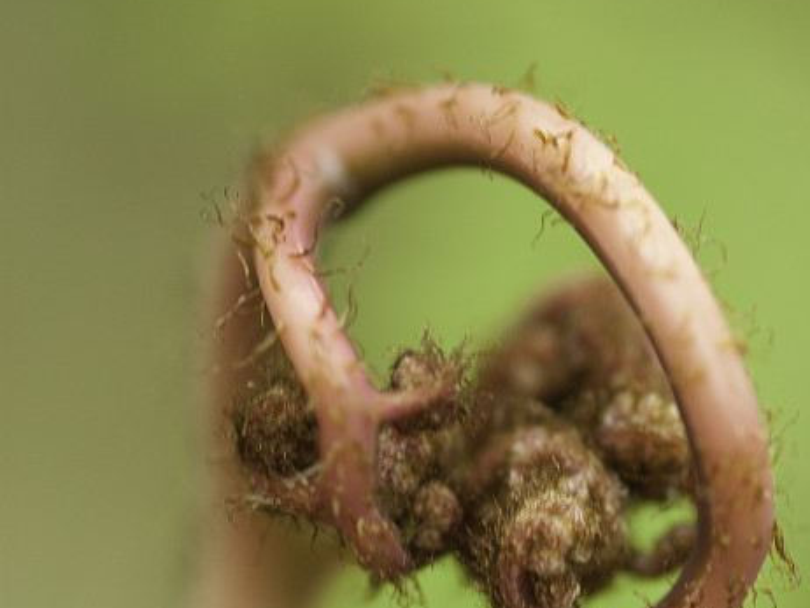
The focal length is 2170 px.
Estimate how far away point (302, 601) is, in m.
0.109
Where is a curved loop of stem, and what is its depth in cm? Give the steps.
Pixel: (637, 274)
Edges: (332, 116), (737, 605)
Apparent size = √((737 - 332)² + (605 - 116)²) = 635 px
True size ≈ 2.5 cm
Distance from the camera = focal length × true size / apparent size = 2170 × 2.5 / 635 = 8.5 cm
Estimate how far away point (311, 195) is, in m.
0.091
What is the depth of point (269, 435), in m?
0.090
